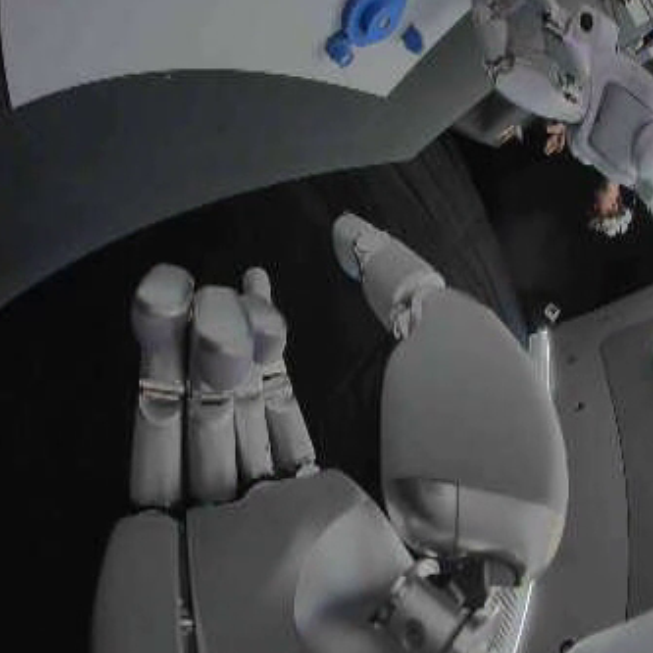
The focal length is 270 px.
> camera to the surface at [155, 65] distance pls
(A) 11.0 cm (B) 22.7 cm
(A) 11.0 cm
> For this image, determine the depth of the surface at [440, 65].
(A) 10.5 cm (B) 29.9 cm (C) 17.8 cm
(B) 29.9 cm
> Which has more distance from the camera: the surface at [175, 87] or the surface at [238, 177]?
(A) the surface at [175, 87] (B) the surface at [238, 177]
(B) the surface at [238, 177]
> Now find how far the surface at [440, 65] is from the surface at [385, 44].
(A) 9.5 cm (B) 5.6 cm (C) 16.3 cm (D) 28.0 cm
(C) 16.3 cm
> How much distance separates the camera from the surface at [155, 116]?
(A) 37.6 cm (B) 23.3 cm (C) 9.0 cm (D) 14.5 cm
(D) 14.5 cm
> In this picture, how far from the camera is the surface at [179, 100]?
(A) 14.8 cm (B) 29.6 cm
(A) 14.8 cm
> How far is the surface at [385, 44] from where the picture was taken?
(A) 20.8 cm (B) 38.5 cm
(A) 20.8 cm
